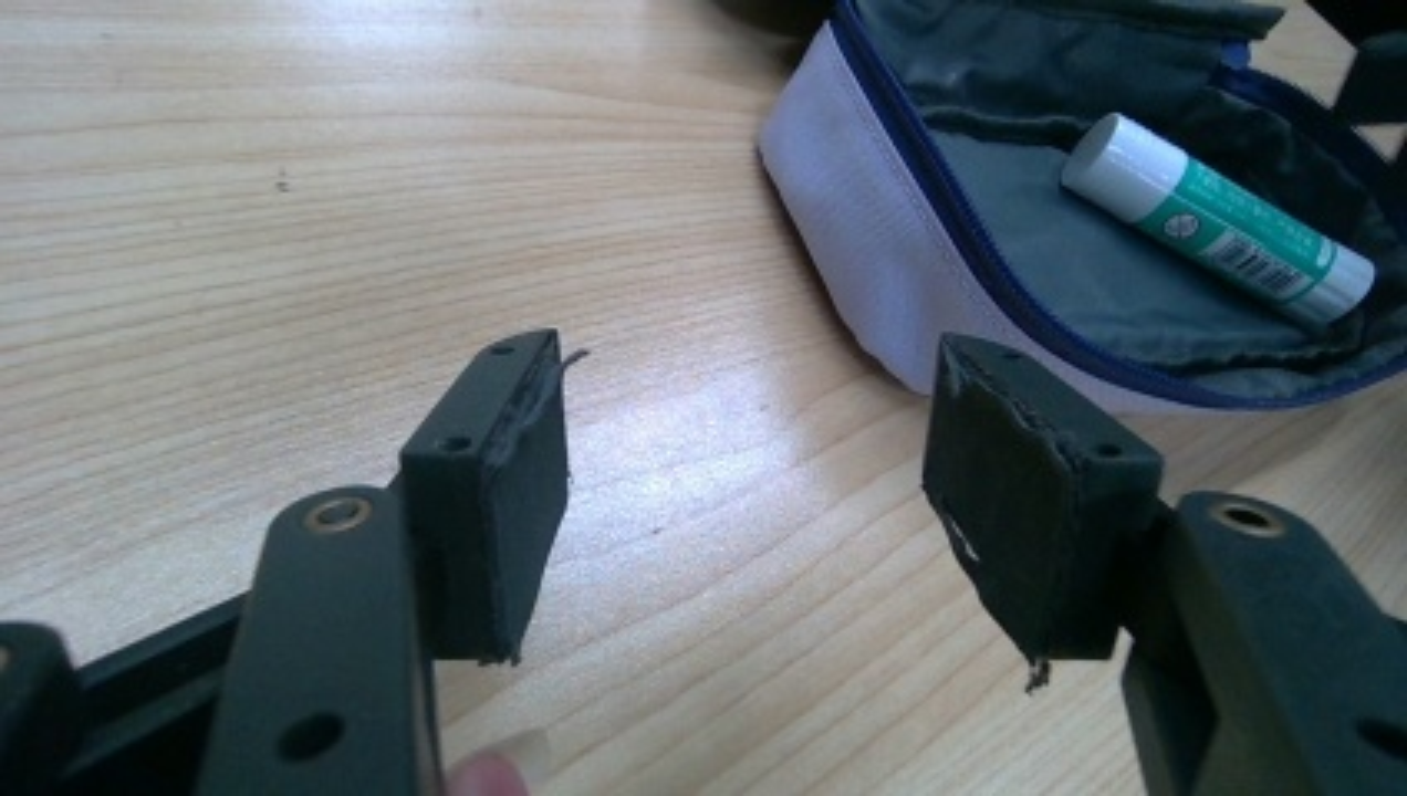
Q1. If every pixel's x were replaced by width minus x, which side would the pouch land on, left or right?
A1. left

Q2. Of two statements, 'the pouch is left of the centre' and 'the pouch is right of the centre', which is false, the first or the second?
A2. the first

